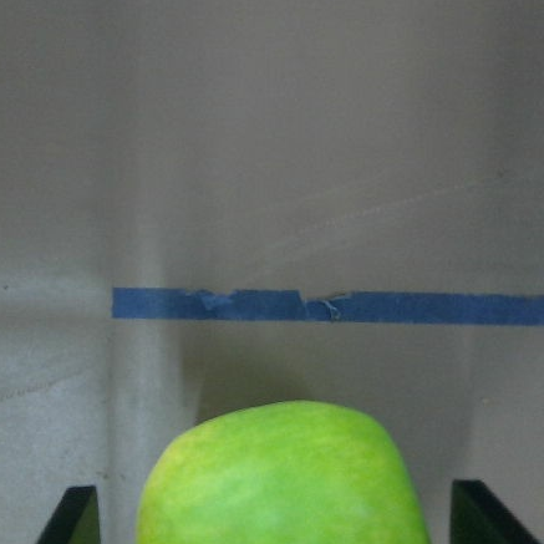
- Find the distance between the apple and the camera.
- Looks like 15 centimetres.
